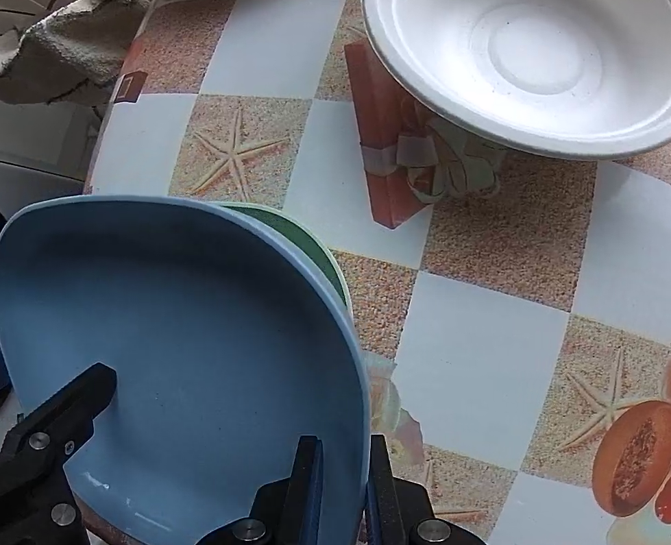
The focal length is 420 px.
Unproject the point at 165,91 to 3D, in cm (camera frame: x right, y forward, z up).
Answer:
(-9.0, 20.1, 10.1)

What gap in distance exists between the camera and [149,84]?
205 millimetres

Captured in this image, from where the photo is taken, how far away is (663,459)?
0.125 m

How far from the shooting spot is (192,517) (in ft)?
0.461

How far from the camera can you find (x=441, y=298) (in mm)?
160

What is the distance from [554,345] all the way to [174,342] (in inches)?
5.43

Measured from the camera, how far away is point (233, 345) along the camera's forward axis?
12.7cm

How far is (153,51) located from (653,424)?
1.020 ft

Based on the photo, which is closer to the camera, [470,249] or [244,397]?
[244,397]

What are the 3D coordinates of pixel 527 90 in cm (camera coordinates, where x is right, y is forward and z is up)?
(7.9, 15.5, 8.0)

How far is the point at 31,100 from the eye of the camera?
1.286 ft

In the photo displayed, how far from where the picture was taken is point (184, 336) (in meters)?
0.131

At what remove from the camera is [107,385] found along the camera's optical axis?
13.2cm

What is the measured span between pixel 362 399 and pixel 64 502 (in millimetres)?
85

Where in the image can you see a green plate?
(316,256)

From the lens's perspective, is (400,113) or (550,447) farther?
(400,113)

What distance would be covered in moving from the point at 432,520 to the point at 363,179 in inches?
5.23

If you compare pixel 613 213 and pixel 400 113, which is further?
pixel 400 113
